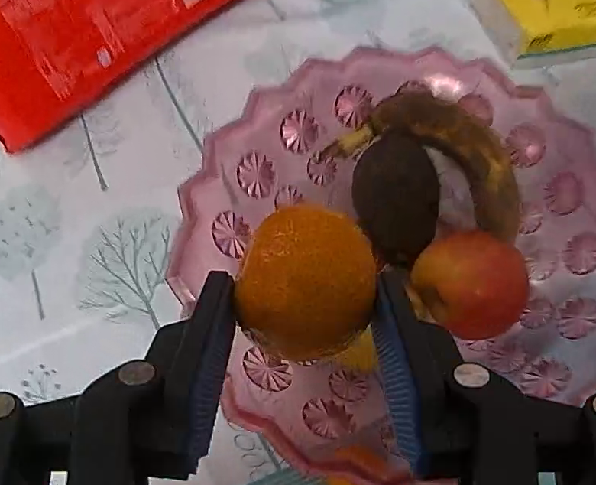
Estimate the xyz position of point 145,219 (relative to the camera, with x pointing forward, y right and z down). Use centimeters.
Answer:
(34.1, -11.5, -1.5)

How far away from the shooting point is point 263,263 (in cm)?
11.5

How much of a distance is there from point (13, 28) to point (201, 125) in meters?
0.178

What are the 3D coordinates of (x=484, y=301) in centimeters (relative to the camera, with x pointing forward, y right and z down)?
(23.9, 10.0, 3.4)

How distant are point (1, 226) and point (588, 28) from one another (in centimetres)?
54.9

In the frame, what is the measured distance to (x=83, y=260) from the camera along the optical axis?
1.085 ft

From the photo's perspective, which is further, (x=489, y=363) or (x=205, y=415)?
(x=489, y=363)

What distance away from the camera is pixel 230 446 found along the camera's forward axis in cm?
27.4

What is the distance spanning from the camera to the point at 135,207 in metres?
0.346

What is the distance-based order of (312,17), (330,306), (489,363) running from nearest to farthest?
(330,306) → (489,363) → (312,17)

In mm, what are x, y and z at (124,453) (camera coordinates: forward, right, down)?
(62, -25, 32)

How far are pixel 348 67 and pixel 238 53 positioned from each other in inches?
5.59

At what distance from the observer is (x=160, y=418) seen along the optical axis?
0.250 feet

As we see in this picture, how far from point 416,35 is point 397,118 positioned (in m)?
0.157

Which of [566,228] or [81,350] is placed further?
[81,350]

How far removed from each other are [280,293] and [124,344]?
9.11 inches

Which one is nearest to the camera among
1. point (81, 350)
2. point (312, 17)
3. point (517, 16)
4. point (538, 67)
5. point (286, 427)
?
point (286, 427)

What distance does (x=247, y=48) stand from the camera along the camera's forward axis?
403 mm

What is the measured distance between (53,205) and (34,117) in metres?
0.077

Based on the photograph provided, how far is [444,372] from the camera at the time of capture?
0.083 metres

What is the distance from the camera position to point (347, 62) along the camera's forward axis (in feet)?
0.994

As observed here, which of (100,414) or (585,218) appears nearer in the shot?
(100,414)

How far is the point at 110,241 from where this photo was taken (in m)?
0.335
